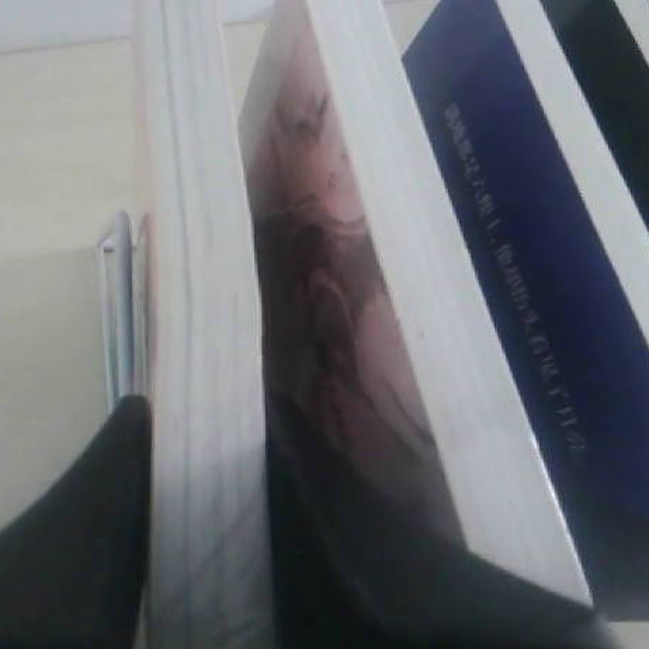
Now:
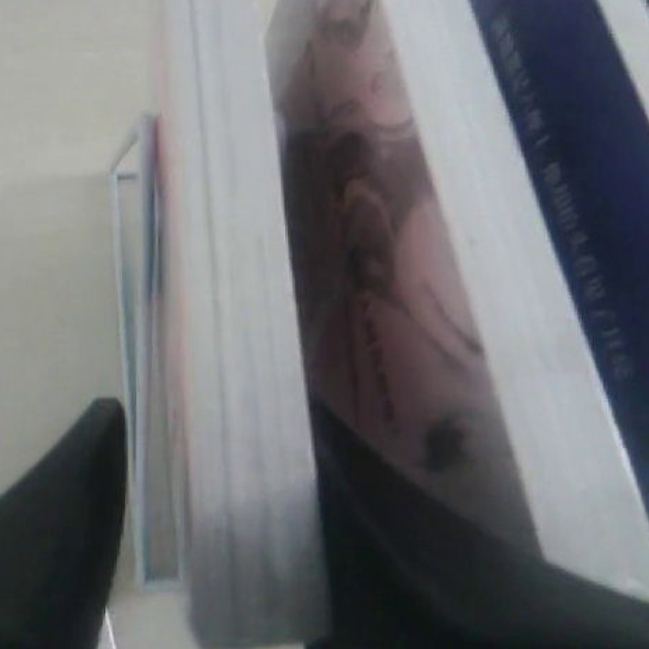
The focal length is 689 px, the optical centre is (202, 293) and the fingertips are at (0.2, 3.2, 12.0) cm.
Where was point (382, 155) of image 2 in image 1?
[340, 248]
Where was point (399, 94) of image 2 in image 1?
[353, 193]
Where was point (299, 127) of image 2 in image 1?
[269, 213]
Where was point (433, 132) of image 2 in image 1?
[383, 229]
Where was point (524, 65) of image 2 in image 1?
[474, 152]
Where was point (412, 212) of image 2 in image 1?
[368, 306]
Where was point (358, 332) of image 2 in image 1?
[327, 415]
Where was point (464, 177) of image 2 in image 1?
[413, 271]
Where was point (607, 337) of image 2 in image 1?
[561, 415]
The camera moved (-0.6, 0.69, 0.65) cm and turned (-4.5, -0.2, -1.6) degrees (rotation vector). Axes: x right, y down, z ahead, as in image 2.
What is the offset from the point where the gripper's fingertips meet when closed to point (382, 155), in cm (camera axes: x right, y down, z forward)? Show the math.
Match in image 1: (340, 248)
Lens distortion: small
Without the rotation = (340, 248) rotated by (4.5, 0.2, 1.6) degrees = (346, 197)
Disparity in y = 197 - 155 = 42 px
Pixels from centre = 197 - 293 = -96 px
Depth = (focal length * move down - pixels from centre * move ahead) / disparity = (689 * 0.69 - (-96) * 0.65) / 42 = (475.41 - (-62.4)) / 42 = 537.81 / 42 = 12.8 cm
Right of the camera = (x - centre x) * depth / focal length = (382 - 202) * 12.8 / 689 = 3.3 cm
Down from the camera = (y - centre y) * depth / focal length = (155 - 293) * 12.8 / 689 = -2.6 cm
Offset = (right, down, depth) - fingertips = (3.3, -2.6, 12.8) - (0.2, 3.2, 12.0) = (3.1, -5.8, 0.8) cm
Is that point where the fingertips would close? no
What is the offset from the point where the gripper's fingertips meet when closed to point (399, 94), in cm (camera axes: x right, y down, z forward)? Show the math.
Match in image 1: (353, 193)
Lens distortion: small
Without the rotation = (353, 193) rotated by (4.5, 0.2, 1.6) degrees = (361, 141)
Disparity in y = 141 - 94 = 47 px
Pixels from centre = 141 - 293 = -152 px
Depth = (focal length * move down - pixels from centre * move ahead) / disparity = (689 * 0.69 - (-152) * 0.65) / 47 = (475.41 - (-98.8)) / 47 = 574.21 / 47 = 12.2 cm
Right of the camera = (x - centre x) * depth / focal length = (399 - 202) * 12.2 / 689 = 3.5 cm
Down from the camera = (y - centre y) * depth / focal length = (94 - 293) * 12.2 / 689 = -3.5 cm
Offset = (right, down, depth) - fingertips = (3.5, -3.5, 12.2) - (0.2, 3.2, 12.0) = (3.3, -6.7, 0.2) cm
Is that point where the fingertips would close? no
